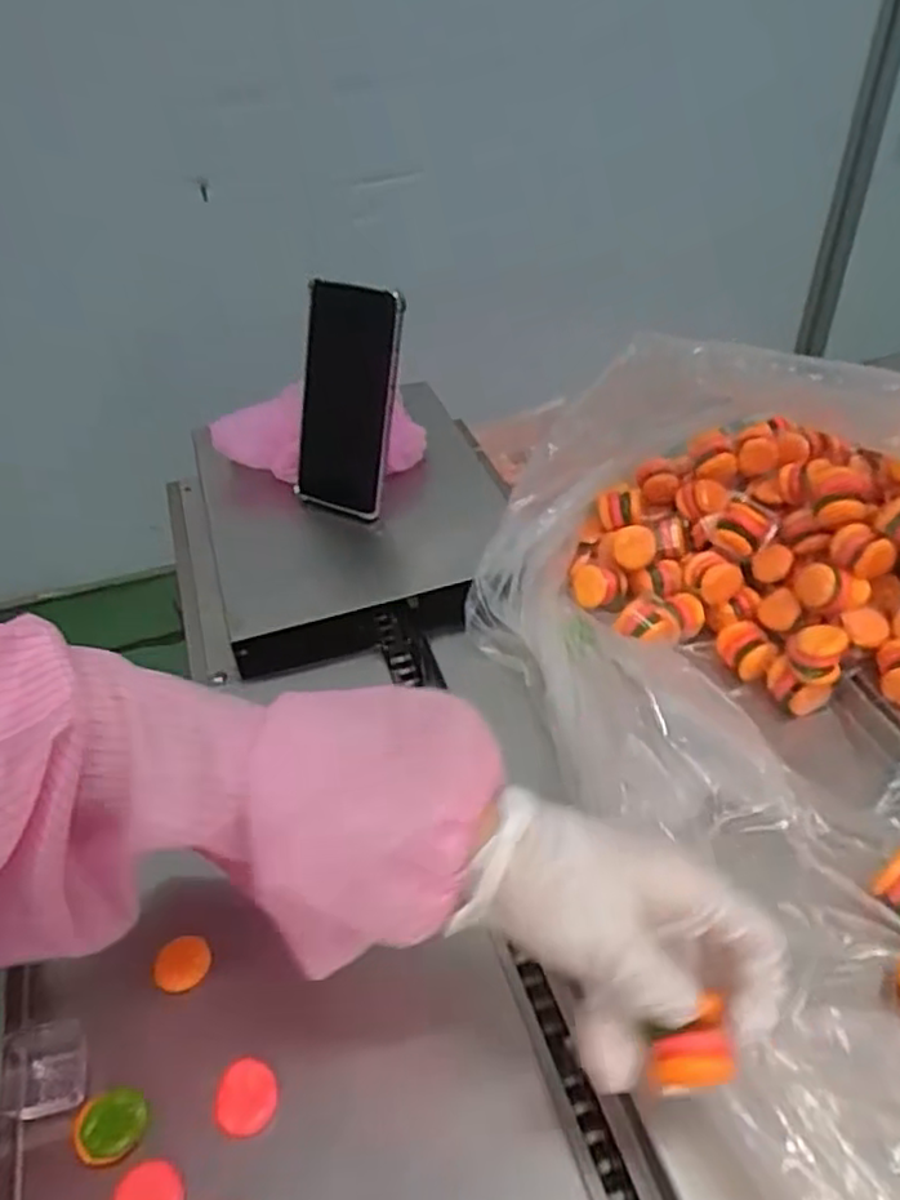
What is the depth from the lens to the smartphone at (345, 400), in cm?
62.8
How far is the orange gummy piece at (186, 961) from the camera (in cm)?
42.2
